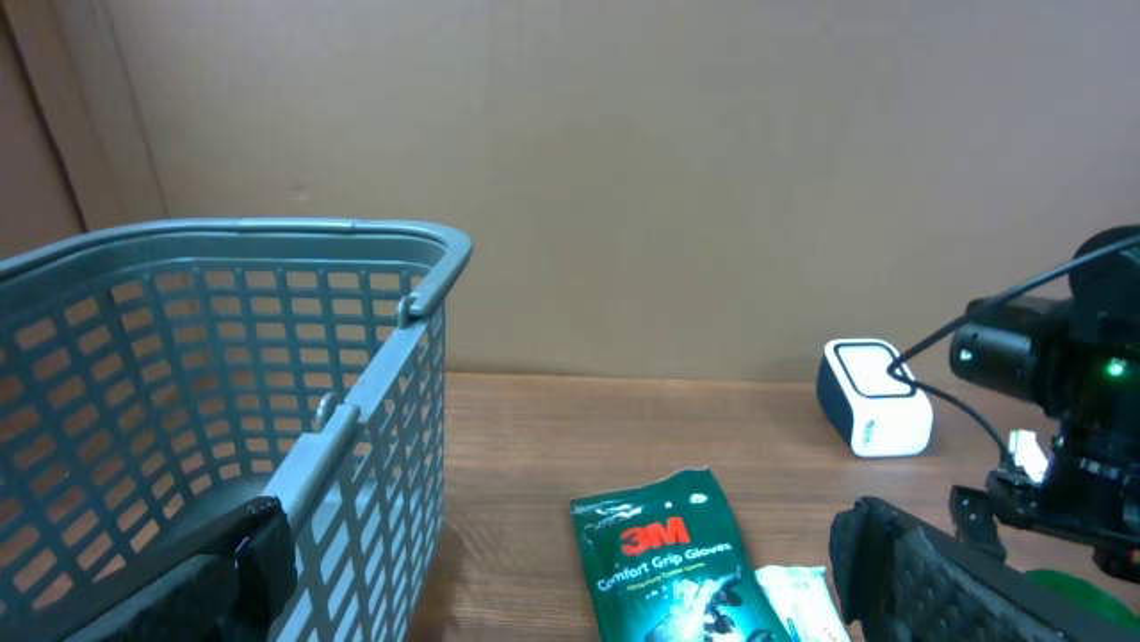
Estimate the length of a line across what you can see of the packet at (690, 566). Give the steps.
Physical span ≈ 12.8 cm
Endpoints: (589, 592), (745, 553)
Apparent span = √((745 − 589)² + (592 − 553)²) = 161 px
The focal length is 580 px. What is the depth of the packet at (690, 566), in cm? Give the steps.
Distance = focal length × physical span / apparent span = 580 × 12.8 / 161 = 46.1 cm
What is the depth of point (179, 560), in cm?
7.0
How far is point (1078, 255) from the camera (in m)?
0.33
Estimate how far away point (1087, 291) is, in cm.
32.6
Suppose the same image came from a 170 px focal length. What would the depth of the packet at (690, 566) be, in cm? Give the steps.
Distance = focal length × physical span / apparent span = 170 × 12.8 / 161 = 13.5 cm
